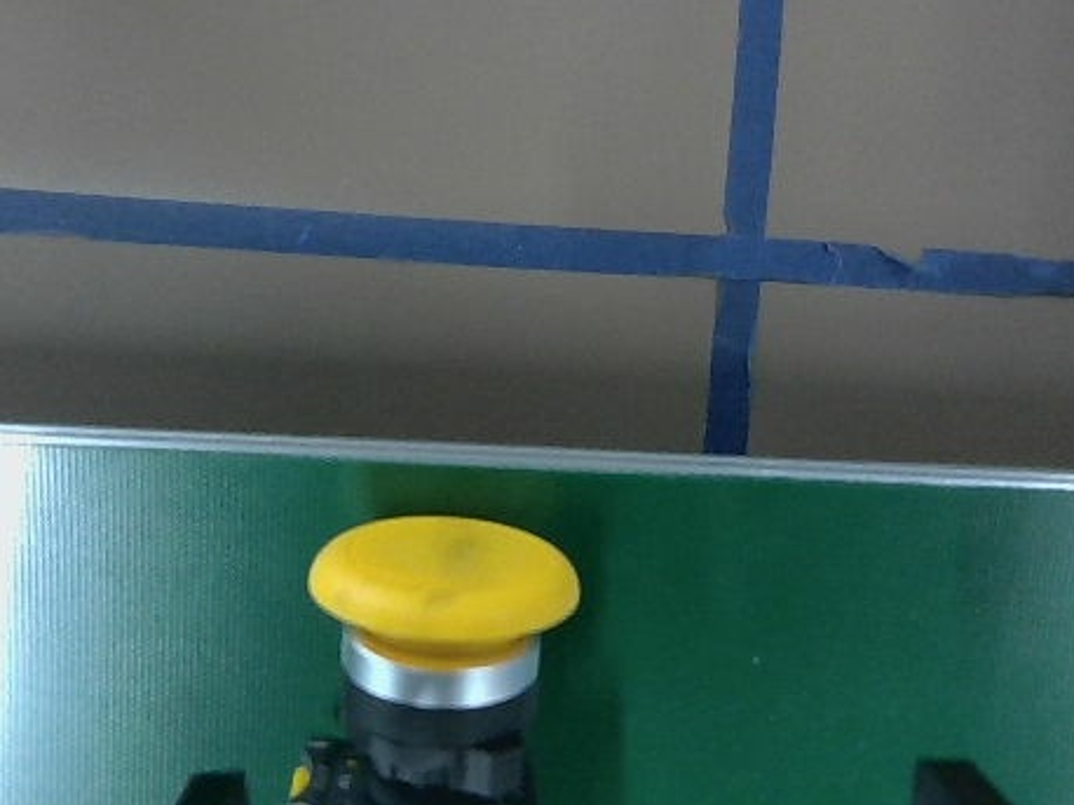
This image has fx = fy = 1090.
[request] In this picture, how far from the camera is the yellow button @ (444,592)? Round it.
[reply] 16 centimeters
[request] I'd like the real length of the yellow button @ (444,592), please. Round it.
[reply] 4 centimeters
